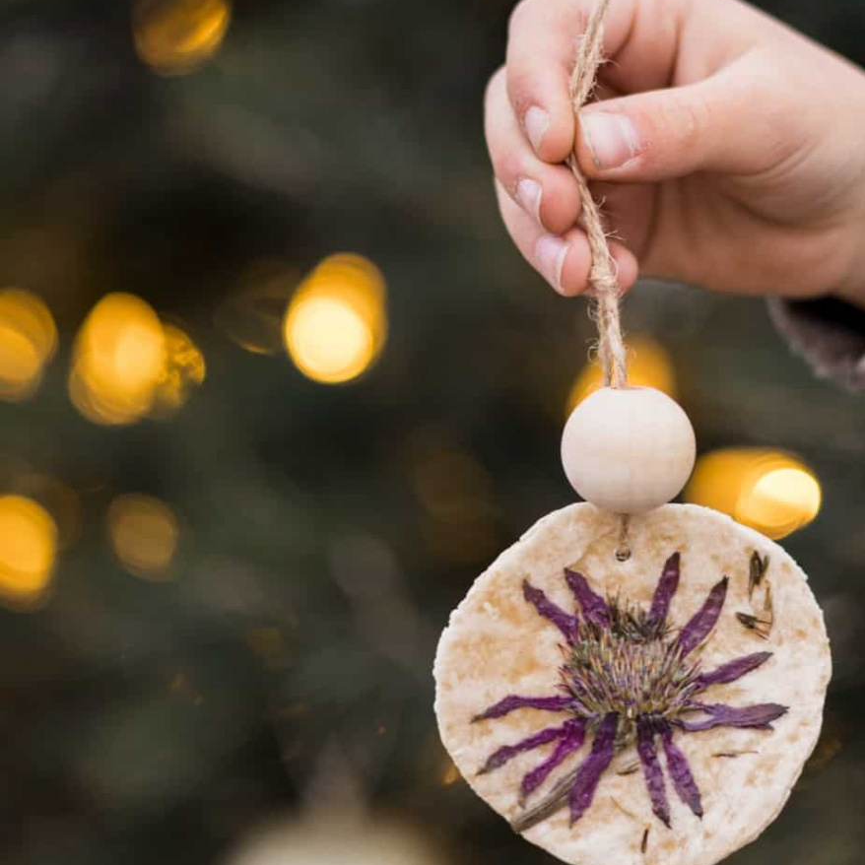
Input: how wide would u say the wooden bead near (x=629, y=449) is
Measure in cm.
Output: Around 2.2 centimeters.
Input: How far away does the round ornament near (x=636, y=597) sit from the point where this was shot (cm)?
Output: Around 38.5 centimeters.
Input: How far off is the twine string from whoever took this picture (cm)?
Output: Around 38.6 centimeters.
